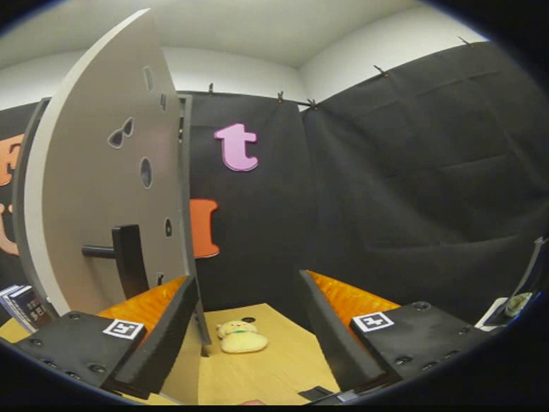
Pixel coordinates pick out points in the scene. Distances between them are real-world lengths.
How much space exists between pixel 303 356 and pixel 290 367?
6.3cm

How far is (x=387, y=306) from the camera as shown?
0.099 meters

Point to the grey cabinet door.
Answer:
(96, 175)

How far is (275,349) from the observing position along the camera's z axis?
1.829 feet

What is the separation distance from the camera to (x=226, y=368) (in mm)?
452

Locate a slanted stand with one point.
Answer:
[537, 275]

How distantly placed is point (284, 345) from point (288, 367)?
0.385 ft

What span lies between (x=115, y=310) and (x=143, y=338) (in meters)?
0.030

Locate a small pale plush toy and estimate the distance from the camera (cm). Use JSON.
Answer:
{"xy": [241, 336], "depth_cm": 56.4}

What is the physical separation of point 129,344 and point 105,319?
22 millimetres

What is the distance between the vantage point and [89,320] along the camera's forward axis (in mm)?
62

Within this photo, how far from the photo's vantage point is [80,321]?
2.32 inches

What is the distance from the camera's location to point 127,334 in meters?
0.063

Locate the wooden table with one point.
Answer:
(273, 373)

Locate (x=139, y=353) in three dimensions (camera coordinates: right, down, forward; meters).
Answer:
(-0.048, 0.065, 0.058)

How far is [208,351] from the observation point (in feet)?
1.725

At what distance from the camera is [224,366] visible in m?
0.461

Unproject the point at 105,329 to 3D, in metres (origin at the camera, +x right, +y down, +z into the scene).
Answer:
(-0.065, 0.059, 0.060)
